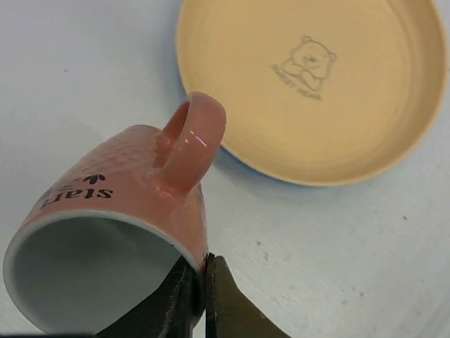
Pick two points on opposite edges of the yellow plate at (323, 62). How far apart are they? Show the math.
Real span ≈ 19.2 cm
Edge pixels: (182, 77), (445, 77)
Apparent span = 445 - 182 = 263 px
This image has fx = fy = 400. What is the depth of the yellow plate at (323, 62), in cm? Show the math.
Distance from the camera = focal length × real span / apparent span = 400 × 19.2 / 263 = 29.2 cm
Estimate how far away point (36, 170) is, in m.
0.30
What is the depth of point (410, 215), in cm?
33.4
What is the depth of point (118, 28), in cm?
31.2
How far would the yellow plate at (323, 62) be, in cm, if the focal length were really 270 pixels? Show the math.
Distance from the camera = focal length × real span / apparent span = 270 × 19.2 / 263 = 19.7 cm
